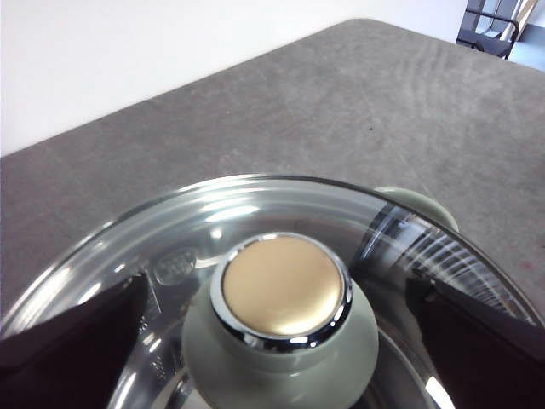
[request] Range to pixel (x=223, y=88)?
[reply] 60.7 centimeters
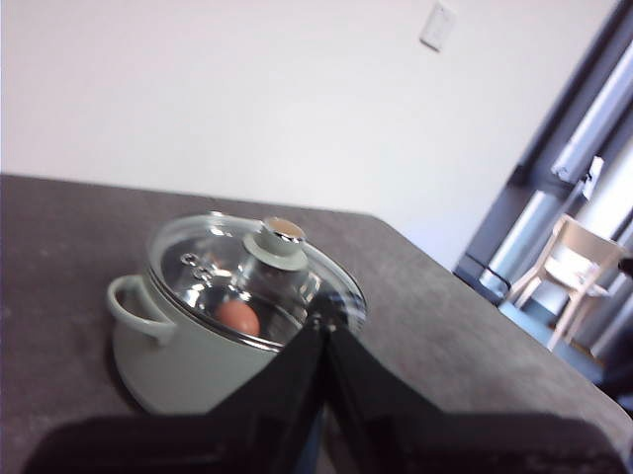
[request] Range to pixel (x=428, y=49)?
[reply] 106.8 centimeters
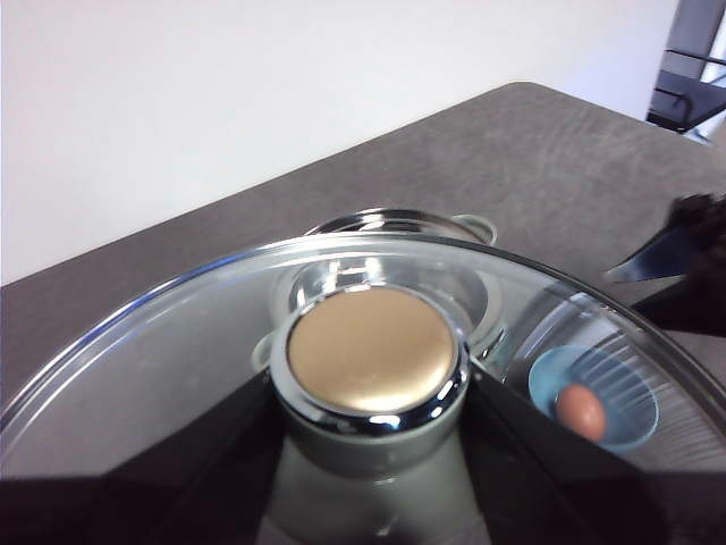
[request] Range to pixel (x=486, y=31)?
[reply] 104.8 centimeters
